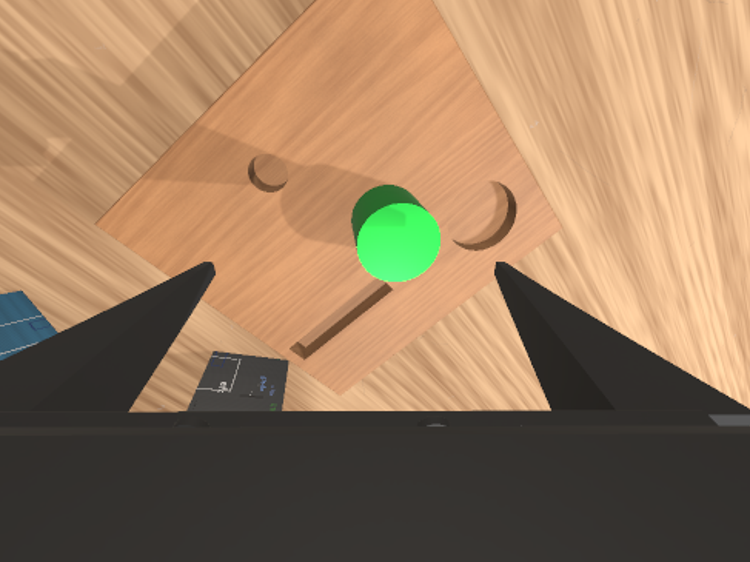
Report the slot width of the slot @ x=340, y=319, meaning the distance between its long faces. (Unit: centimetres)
1.2 cm.
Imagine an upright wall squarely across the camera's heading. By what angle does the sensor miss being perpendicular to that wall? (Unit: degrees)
31°.
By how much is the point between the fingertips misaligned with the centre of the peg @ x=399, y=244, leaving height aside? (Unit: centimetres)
2.0 cm.
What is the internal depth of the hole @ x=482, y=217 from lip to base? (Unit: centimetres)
0.9 cm.
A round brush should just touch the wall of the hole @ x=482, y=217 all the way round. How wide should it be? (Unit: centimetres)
3.8 cm.
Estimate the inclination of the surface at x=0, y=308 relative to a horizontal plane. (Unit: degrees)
90°.
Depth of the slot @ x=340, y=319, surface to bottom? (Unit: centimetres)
1.1 cm.
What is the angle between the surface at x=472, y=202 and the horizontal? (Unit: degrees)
0°.
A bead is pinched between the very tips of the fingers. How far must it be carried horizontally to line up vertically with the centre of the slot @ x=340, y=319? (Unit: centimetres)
5.9 cm.
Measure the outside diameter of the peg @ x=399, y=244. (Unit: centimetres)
3.5 cm.
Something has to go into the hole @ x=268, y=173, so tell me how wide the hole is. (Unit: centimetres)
1.7 cm.
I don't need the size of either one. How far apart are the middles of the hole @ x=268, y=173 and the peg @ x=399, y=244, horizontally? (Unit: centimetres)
5.8 cm.
